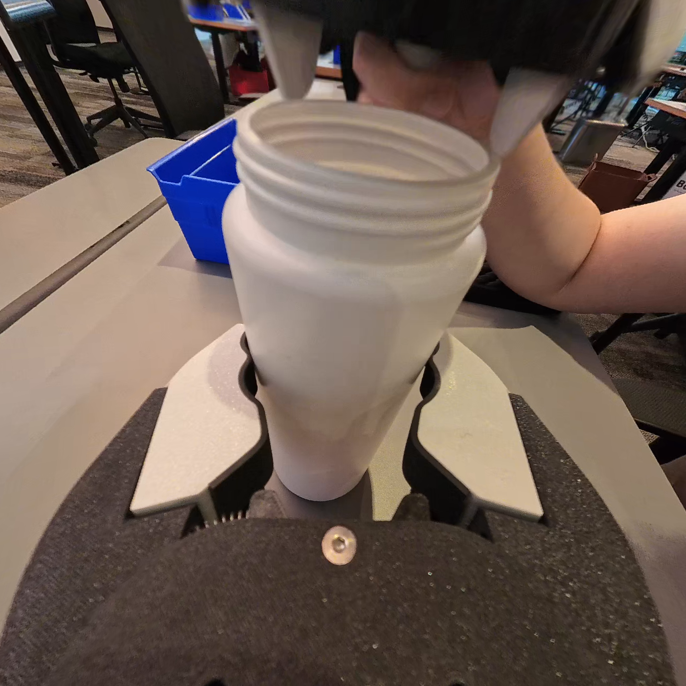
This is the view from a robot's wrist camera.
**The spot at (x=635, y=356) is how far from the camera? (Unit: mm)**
1349

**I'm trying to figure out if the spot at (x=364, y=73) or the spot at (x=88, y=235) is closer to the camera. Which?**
spot at (x=364, y=73)

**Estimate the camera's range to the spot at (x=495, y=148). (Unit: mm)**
99

